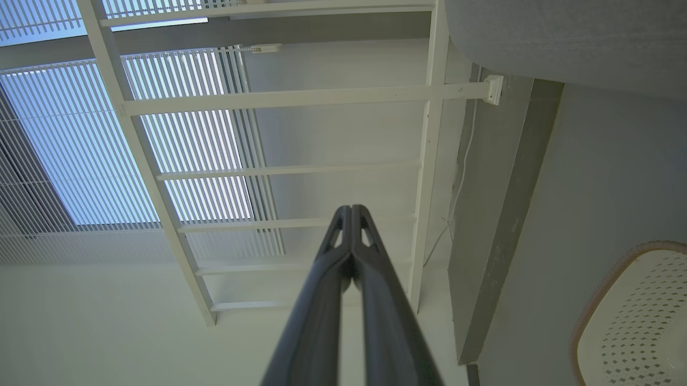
What's the camera depth reading for the spot at pixel (471, 341)? Measure in cm. 97.0 centimetres or so.
Is the spot at pixel (437, 286) at a shallower depth than the spot at pixel (166, 99)? Return a boolean. False
How far is the spot at pixel (134, 277) from where the picture was taken? Measure in cm. Around 114.3 centimetres.
I need to know which of the spot at pixel (278, 113) and the spot at pixel (273, 313) is farther from the camera. I'd go with the spot at pixel (273, 313).
